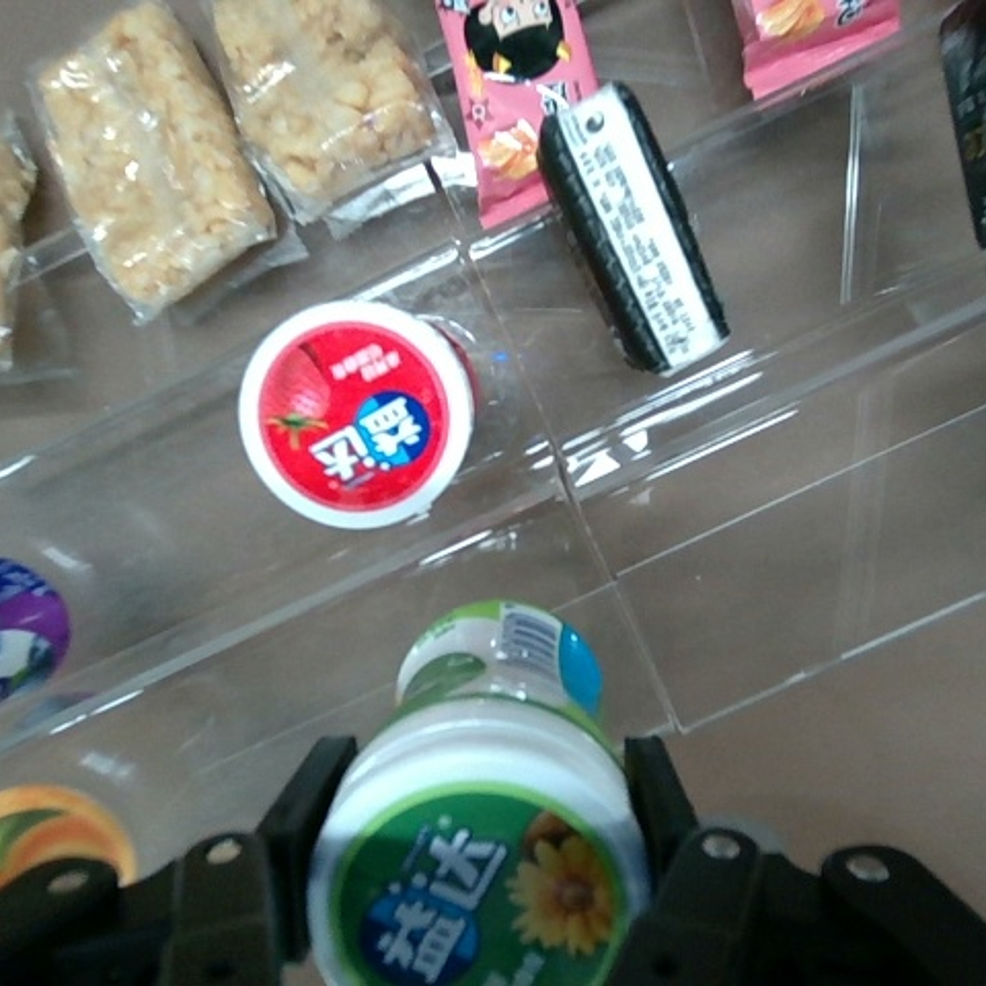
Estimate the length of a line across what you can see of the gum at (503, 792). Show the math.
Actual size ≈ 4.5 cm
Opposite edges: (335, 792), (627, 792)
Apparent size = 627 - 335 = 292 px
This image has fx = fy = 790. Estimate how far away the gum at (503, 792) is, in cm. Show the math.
Distance = focal length * actual size / apparent size = 790 * 4.5 / 292 = 12.2 cm
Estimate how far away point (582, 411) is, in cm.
35.3
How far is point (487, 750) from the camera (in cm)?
12.0
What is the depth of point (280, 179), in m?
0.29
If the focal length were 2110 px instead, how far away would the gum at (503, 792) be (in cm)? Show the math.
Distance = focal length * actual size / apparent size = 2110 * 4.5 / 292 = 32.5 cm
